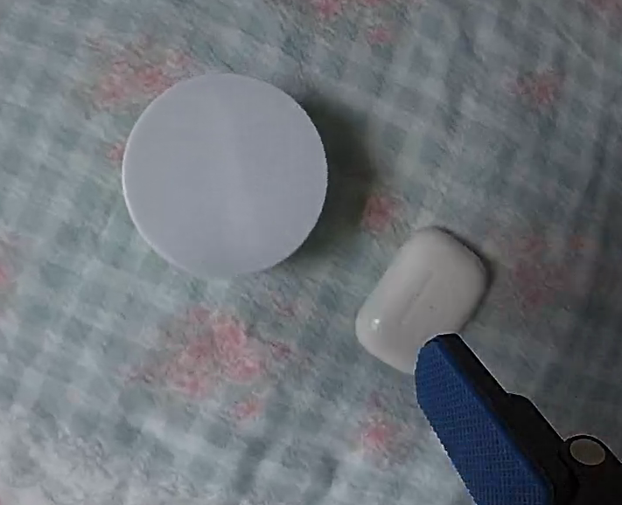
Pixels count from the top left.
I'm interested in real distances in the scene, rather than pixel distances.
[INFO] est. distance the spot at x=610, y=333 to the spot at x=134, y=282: 10.1 in
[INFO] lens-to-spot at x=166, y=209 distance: 7.7 in
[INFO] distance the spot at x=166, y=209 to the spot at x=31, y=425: 4.4 in
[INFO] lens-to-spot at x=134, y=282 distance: 8.5 in
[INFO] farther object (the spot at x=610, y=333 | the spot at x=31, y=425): The spot at x=610, y=333
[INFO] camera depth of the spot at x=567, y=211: 10.6 in
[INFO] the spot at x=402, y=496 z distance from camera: 9.6 in
